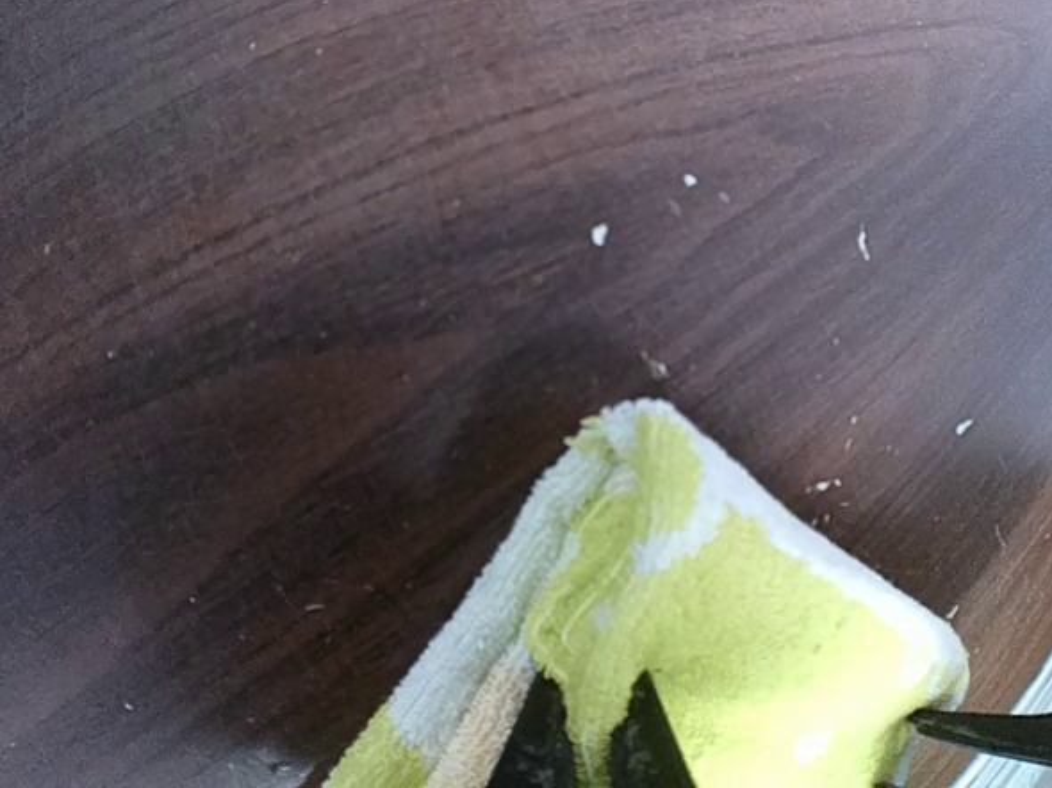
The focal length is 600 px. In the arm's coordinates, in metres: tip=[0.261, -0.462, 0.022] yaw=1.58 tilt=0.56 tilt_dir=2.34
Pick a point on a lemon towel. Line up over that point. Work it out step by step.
Lemon towel: at (767, 664)
Spot straight below the gripper: (564, 657)
Offset right in the image ≈ 0.025 m
Offset up in the image ≈ 0.007 m
Image right, in the arm's axes = (cos(yaw), sin(yaw)) = (cos(1.58), sin(1.58)) = (-0.009, 1.000)
Image up, in the arm's axes = (-sin(yaw), cos(yaw)) = (-1.000, -0.009)
Move = offset right × image right + offset up × image up = 0.025 × (-0.009, 1.000) + 0.007 × (-1.000, -0.009) = (-0.007, 0.025) m
Target = tip + move = (0.261, -0.462) + (-0.007, 0.025) = (0.254, -0.437) m
Distance to move = √((-0.007)² + 0.025²) = 0.026 m
Lined up before the move (within 0.02 m)? 0.026 ≥ 0.02, so no
